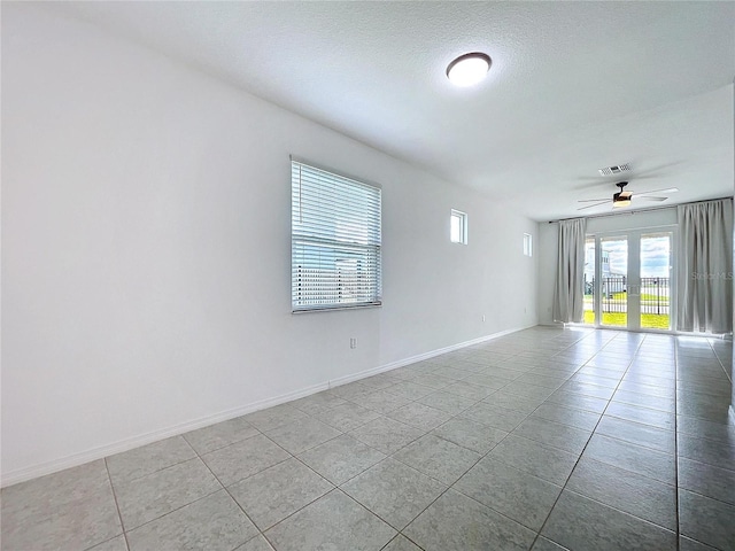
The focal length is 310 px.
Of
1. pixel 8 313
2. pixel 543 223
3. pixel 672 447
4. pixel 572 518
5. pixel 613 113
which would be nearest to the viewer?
pixel 572 518

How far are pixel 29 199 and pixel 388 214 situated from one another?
306cm

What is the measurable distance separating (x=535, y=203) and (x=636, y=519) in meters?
5.84

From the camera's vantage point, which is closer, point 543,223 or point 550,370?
point 550,370

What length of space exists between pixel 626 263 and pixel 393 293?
6157 mm

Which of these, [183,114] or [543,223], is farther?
[543,223]

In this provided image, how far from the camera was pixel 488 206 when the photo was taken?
5906 mm

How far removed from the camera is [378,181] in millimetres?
3715

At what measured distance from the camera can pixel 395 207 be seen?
3.95 m

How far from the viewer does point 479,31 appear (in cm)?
194

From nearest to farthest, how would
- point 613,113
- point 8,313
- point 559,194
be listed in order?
1. point 8,313
2. point 613,113
3. point 559,194

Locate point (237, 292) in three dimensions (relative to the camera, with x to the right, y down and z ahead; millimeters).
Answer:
(-1078, 138, 2533)

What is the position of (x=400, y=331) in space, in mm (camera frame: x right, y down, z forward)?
(427, 726, 3992)

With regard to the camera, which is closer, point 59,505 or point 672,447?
point 59,505

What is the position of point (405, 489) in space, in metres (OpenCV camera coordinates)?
(0.20, 1.13, 1.62)

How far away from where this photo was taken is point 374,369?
12.0ft

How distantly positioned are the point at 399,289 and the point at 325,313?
3.92 ft

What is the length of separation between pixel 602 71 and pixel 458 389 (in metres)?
2.95

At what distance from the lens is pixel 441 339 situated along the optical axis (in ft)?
15.5

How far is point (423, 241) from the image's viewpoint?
4.35 metres

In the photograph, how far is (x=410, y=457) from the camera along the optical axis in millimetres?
1916

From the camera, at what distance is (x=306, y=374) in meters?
2.99

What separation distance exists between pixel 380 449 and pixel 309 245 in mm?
1886
